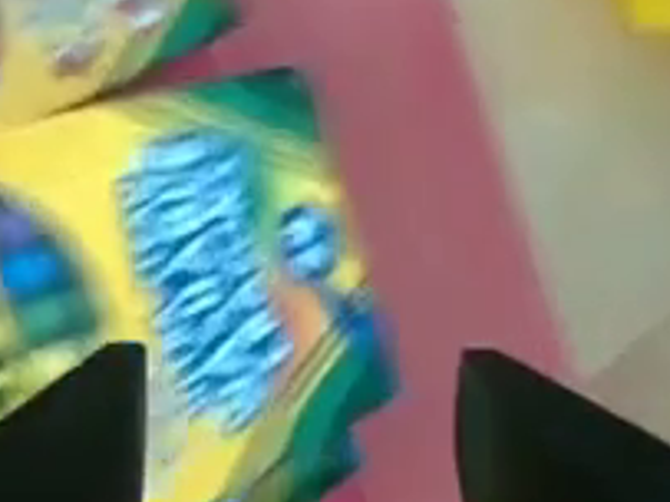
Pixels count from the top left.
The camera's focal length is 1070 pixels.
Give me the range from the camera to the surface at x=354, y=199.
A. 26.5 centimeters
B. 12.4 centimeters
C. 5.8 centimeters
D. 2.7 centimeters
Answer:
A
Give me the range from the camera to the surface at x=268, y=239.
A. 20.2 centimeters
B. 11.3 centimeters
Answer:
A
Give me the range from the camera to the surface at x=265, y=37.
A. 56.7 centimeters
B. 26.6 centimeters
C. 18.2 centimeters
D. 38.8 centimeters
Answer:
B
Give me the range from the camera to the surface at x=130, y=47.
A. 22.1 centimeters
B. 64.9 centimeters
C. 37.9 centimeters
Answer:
A
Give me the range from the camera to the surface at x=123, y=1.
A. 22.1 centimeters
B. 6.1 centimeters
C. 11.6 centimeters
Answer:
A
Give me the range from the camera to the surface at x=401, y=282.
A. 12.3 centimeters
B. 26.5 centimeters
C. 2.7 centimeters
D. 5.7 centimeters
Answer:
B
